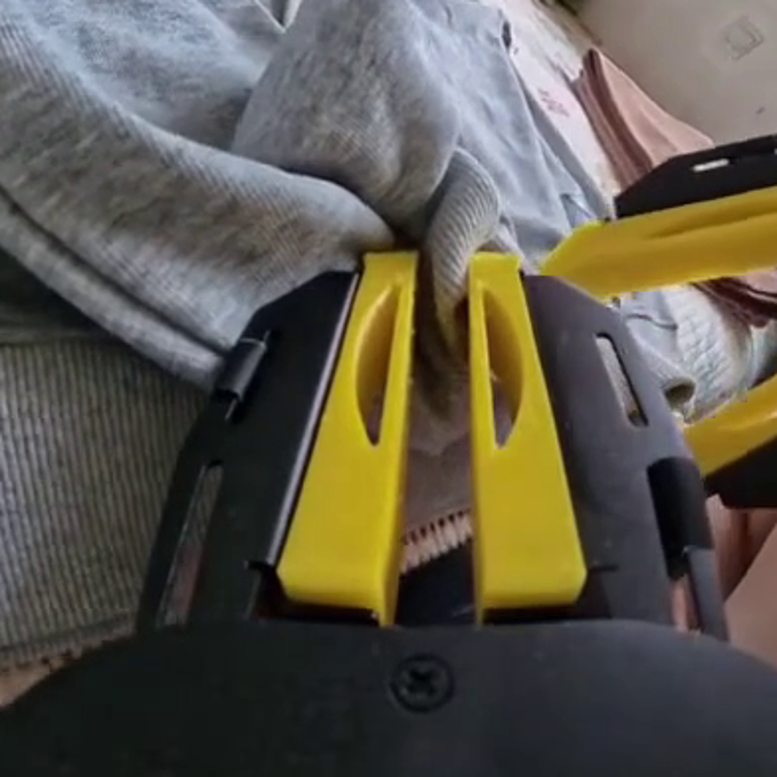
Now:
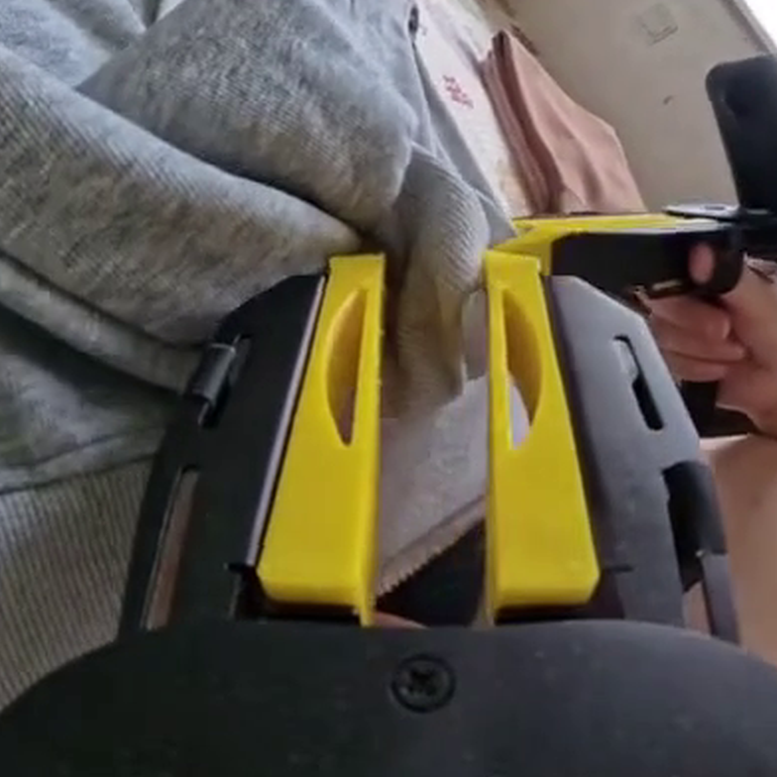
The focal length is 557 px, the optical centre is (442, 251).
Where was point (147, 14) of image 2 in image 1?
[277, 12]
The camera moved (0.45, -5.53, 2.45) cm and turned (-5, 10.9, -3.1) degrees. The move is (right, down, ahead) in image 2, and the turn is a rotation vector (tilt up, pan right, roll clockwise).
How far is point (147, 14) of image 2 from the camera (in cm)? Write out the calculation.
Match in image 1: (277, 12)
Lens distortion: too large to triangulate
Depth by eye: about 24.9 cm
